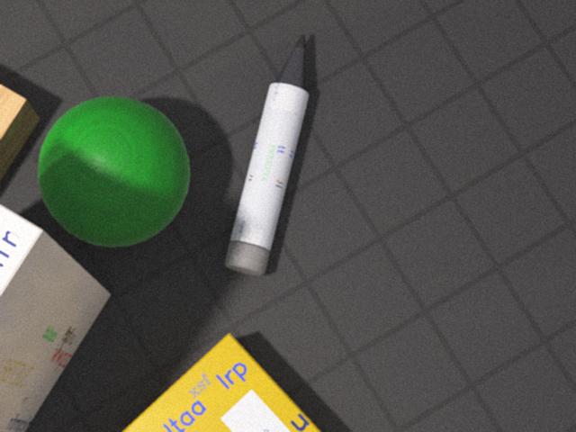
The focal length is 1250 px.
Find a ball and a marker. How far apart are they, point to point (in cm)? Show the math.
Ball: pixel (113, 171), depth ≈ 51.8 cm
Marker: pixel (269, 166), depth ≈ 56.7 cm
Offset across the image ≈ 6.4 cm
Depth offset = 56.7 - 51.8 = 4.9 cm
Distance = √(offset across the image² + depth offset²) = √(6.4² + 4.9²) = 8.1 cm
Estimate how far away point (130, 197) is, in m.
0.522
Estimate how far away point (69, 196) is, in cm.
52.4
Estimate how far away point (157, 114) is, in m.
0.541
